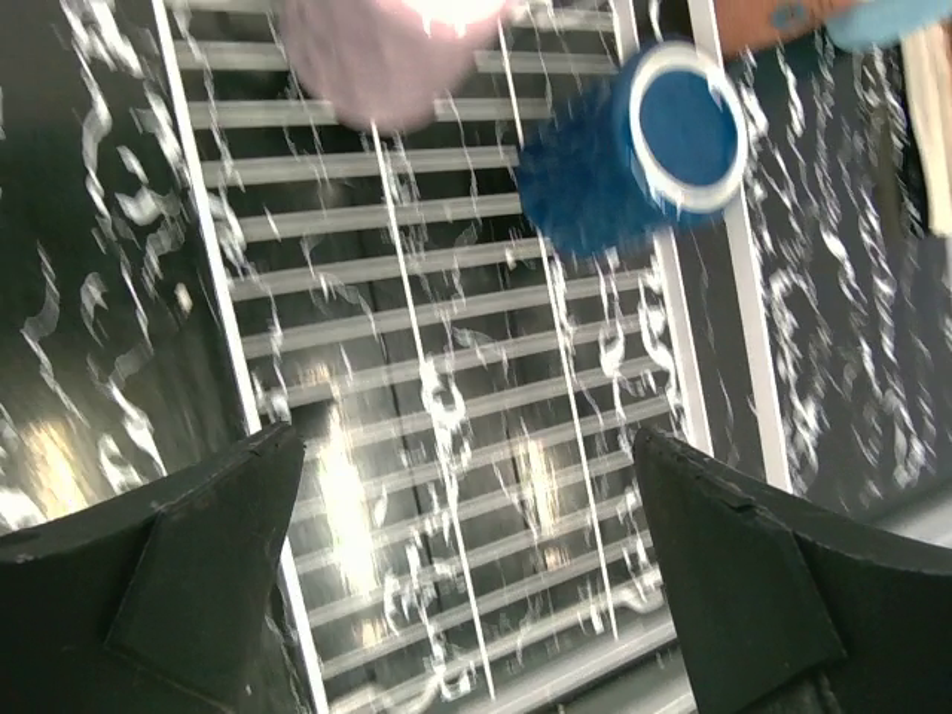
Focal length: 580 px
the mauve cup at (378, 58) approach depth from fingertips (meters): 0.16
the mauve cup at (378, 58) left-right offset from the gripper axis (meters): 0.04 left
